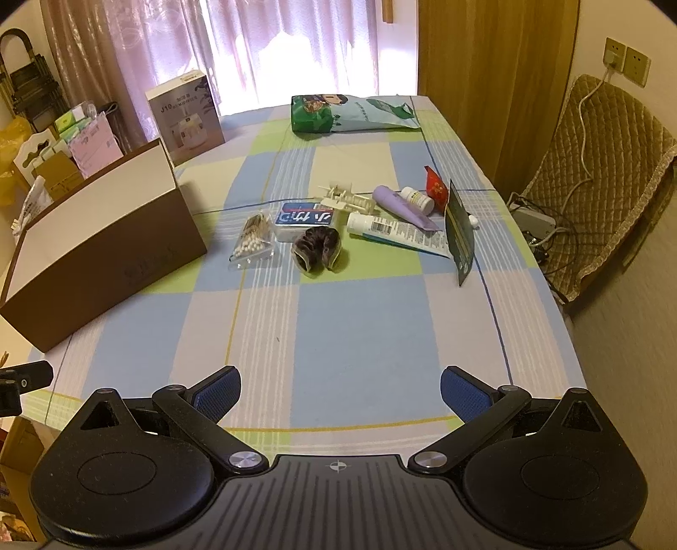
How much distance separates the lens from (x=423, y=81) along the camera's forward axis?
70.2 cm

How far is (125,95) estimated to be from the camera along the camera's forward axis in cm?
125.7

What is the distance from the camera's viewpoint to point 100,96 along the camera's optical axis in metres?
1.251

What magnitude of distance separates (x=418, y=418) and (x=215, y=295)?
28.0 cm

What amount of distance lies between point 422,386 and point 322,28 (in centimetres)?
162.4

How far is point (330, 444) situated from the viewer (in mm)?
267

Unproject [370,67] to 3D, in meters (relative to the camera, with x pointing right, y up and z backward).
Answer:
(0.170, 1.140, -1.307)

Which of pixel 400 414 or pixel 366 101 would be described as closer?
pixel 400 414

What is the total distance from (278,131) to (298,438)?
25.04 inches

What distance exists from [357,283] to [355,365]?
0.105 meters

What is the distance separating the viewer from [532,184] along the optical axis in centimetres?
86.8

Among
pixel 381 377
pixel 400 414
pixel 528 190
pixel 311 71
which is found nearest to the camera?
pixel 400 414

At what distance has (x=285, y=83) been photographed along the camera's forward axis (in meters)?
1.391

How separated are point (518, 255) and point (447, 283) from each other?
0.124m

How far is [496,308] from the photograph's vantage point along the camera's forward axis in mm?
337

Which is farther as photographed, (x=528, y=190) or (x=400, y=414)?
(x=528, y=190)

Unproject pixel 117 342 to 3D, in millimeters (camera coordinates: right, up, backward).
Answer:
(-294, -68, -348)

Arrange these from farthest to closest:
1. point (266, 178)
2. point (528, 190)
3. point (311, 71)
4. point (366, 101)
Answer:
1. point (311, 71)
2. point (528, 190)
3. point (366, 101)
4. point (266, 178)

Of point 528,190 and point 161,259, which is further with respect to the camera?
point 528,190

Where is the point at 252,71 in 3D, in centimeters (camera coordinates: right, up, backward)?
(-43.9, 115.4, -131.9)

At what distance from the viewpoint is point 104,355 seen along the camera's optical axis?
0.336 m

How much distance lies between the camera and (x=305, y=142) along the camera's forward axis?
603mm

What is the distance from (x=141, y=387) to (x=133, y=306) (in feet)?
0.437
